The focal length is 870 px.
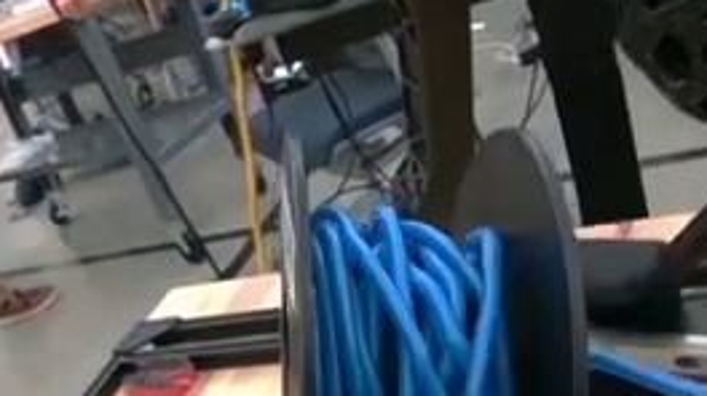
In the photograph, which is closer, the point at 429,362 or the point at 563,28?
the point at 429,362

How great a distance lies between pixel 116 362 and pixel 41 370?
200.5 cm

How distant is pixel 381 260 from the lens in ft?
0.444

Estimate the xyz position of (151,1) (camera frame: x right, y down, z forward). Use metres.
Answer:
(-0.830, -0.796, 3.558)

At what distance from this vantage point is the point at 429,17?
0.568m

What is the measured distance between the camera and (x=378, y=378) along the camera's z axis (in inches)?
5.03

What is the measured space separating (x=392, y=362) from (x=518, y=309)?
0.021m

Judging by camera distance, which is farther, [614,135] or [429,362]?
[614,135]

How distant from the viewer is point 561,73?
3.651 feet

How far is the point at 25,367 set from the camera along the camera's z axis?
108.85 inches

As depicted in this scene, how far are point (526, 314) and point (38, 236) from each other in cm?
407.2

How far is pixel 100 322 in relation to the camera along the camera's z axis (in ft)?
9.517

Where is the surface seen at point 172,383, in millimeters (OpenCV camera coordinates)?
(-179, 183, 829)

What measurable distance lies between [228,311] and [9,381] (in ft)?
6.879

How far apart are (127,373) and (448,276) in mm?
806

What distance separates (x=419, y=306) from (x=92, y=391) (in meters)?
0.798

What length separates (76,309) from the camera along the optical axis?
307.0 centimetres

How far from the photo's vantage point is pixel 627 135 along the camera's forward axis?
1.139 metres

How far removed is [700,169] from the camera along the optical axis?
2.544 meters

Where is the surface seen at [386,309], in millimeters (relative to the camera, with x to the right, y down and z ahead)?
(5, 17, 131)
